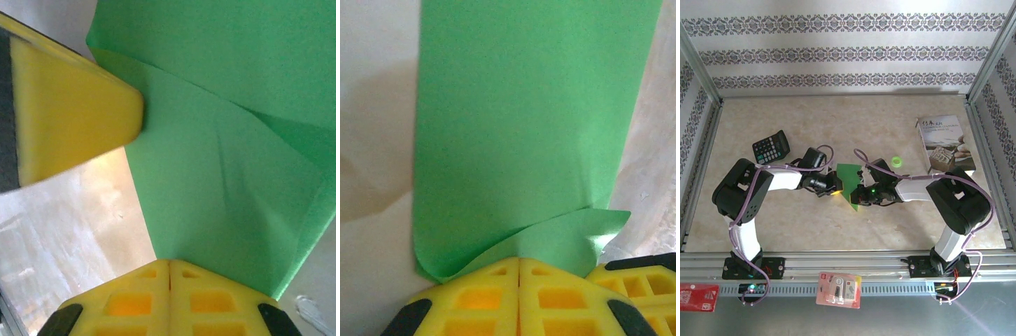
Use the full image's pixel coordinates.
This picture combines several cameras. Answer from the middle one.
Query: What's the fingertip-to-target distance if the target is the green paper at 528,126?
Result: Looks like 5 centimetres.
